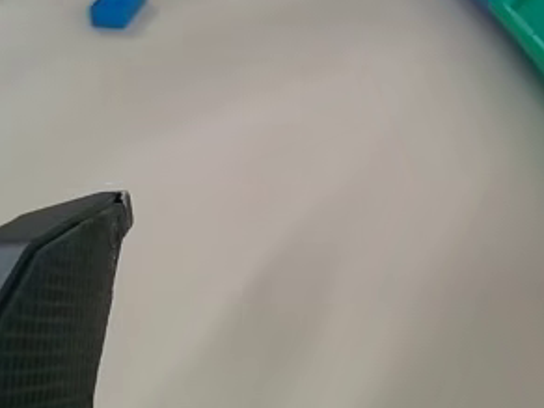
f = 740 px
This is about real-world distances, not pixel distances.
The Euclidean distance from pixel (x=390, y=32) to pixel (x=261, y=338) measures 18.0 centimetres.
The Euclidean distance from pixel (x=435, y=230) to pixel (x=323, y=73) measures 10.0 centimetres.
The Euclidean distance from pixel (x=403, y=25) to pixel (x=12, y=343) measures 29.1 centimetres.
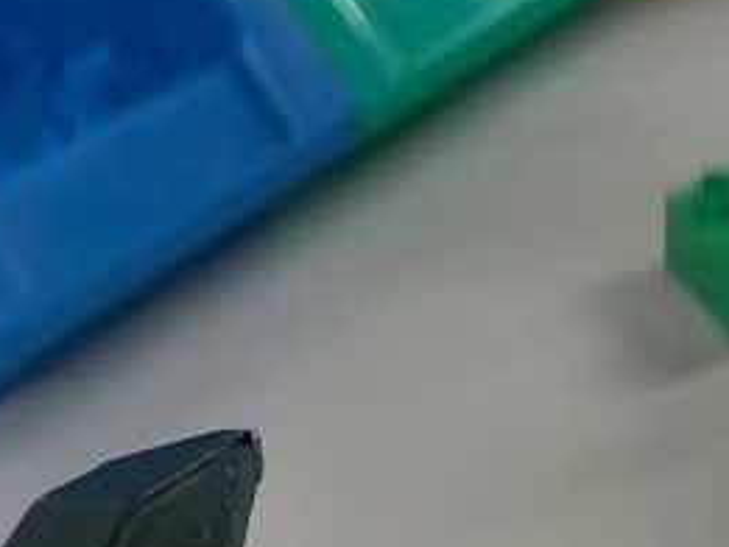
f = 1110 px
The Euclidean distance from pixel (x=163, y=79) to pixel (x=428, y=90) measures 5.9 centimetres.
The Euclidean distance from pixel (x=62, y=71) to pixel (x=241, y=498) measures 21.1 centimetres.
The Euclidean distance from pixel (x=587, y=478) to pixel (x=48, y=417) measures 10.8 centimetres.
